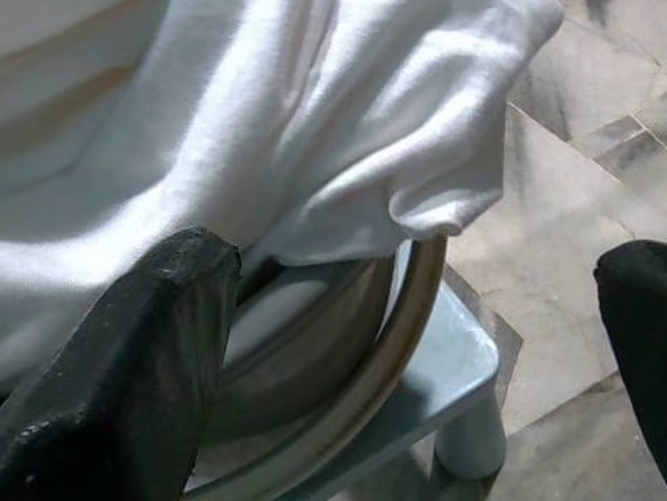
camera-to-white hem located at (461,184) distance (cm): 16.1
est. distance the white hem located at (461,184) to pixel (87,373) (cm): 12.1
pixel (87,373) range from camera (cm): 6.3
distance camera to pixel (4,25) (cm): 12.4
